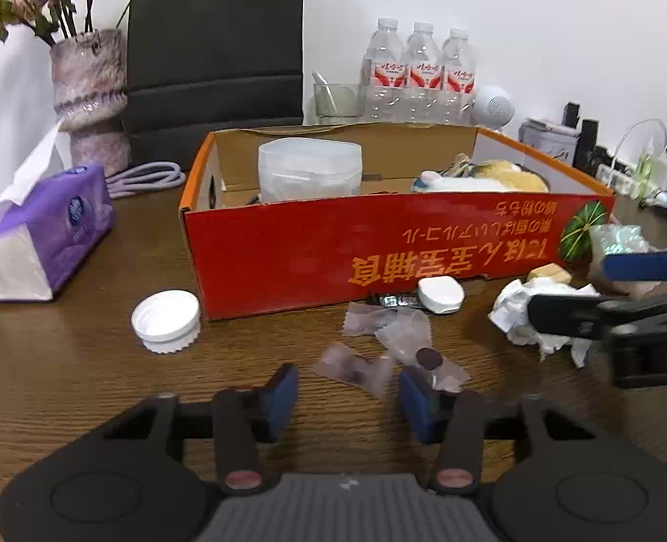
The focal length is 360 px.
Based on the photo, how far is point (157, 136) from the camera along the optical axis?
1.478ft

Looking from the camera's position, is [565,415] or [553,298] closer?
[565,415]

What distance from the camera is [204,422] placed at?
92 mm

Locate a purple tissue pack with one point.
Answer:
(37, 237)

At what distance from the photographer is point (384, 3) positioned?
19.32 inches

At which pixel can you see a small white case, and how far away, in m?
[442, 295], 0.215 m

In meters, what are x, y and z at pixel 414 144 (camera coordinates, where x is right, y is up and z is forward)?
(0.097, 0.155, 0.414)

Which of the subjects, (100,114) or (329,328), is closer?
(329,328)

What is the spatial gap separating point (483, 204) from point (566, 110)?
66.0 cm

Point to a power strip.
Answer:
(662, 188)

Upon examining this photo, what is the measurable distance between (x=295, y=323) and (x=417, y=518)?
0.548ft

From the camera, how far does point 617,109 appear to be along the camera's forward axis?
24.28 inches

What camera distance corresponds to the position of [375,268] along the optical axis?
0.708 feet

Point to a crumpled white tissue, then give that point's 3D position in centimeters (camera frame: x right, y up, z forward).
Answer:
[517, 309], at (9.4, -1.9, 16.8)

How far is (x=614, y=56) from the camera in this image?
539 mm

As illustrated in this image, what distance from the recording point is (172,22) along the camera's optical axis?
0.38 m

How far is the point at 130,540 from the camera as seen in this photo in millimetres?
37

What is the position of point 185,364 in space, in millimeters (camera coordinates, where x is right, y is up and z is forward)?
(-80, -50, 180)

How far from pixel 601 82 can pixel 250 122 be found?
775 mm

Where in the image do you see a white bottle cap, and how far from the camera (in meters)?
(166, 319), 0.187 meters

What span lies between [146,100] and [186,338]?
408mm

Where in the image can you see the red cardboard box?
[352, 251]

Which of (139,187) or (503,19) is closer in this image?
(139,187)
